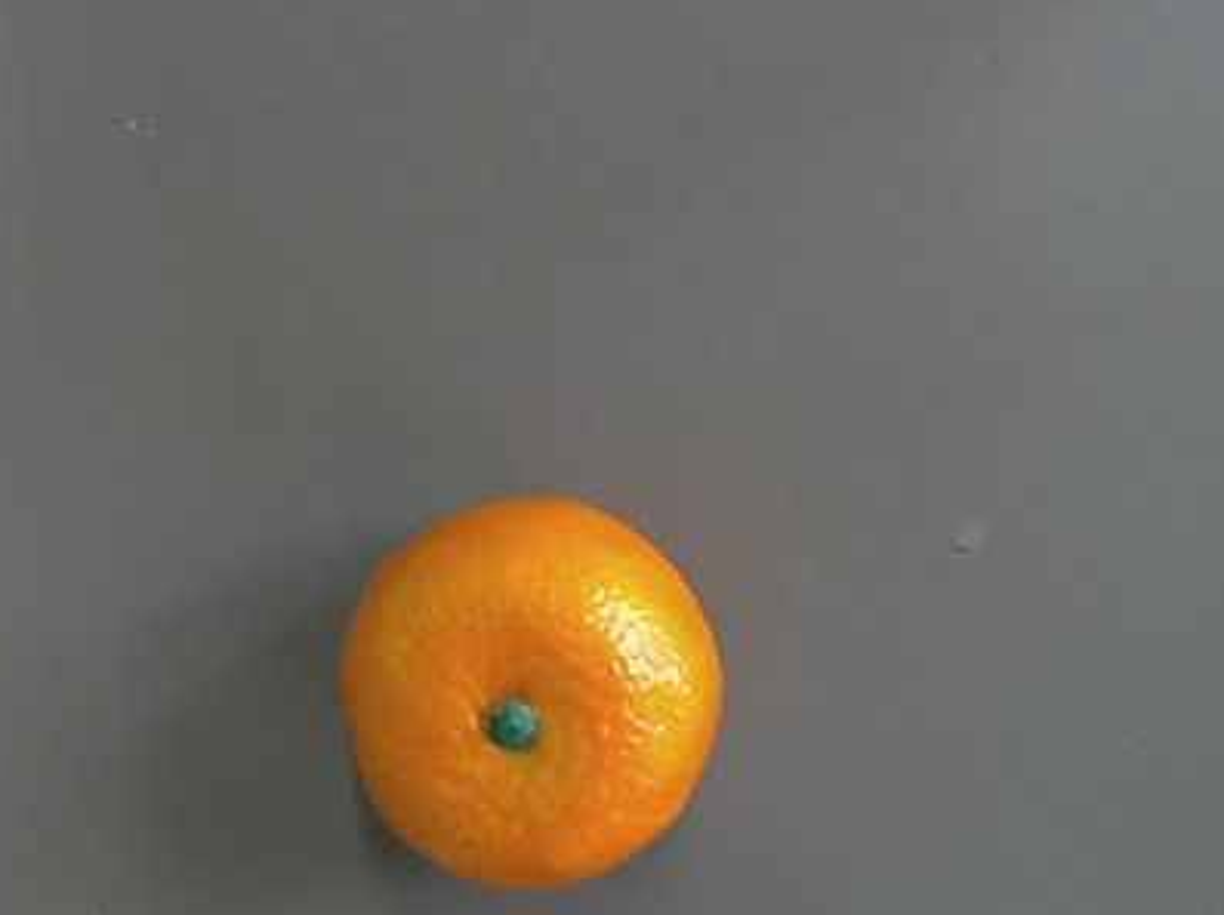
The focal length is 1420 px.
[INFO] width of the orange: 71 millimeters
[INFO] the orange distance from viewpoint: 253 millimeters
